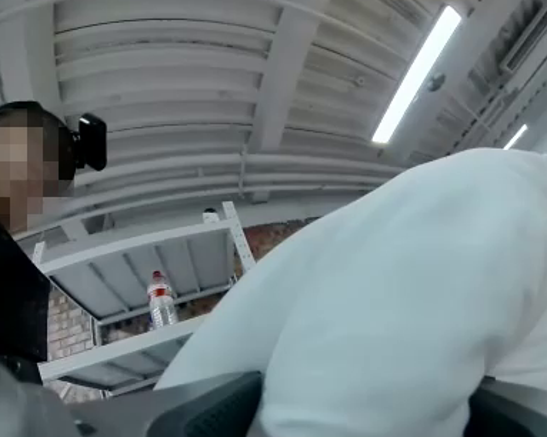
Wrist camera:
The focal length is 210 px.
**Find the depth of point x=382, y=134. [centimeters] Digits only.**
170

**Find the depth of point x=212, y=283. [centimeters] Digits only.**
146

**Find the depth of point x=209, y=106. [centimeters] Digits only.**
180

